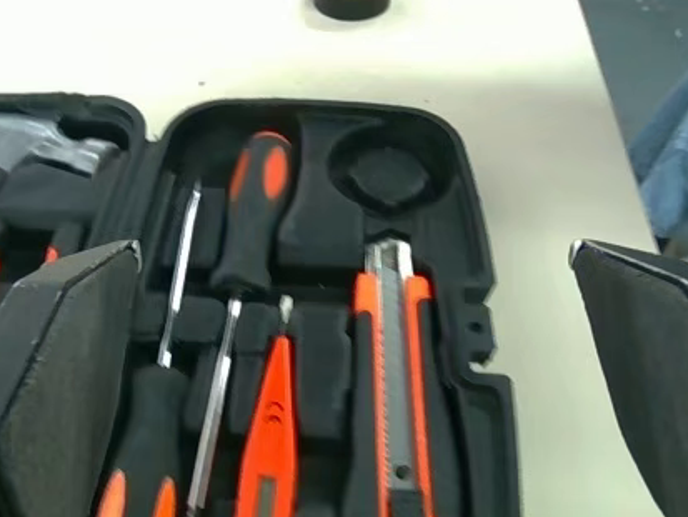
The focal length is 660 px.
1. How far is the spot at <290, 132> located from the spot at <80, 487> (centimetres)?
25.6 centimetres
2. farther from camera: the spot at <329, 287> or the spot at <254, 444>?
The spot at <329, 287>
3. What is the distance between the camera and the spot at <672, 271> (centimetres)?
8.3 centimetres
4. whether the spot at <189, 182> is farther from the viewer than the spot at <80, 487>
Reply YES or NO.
YES
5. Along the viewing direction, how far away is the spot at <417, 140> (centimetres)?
30.8 centimetres
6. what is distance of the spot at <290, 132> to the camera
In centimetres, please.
31.6 centimetres
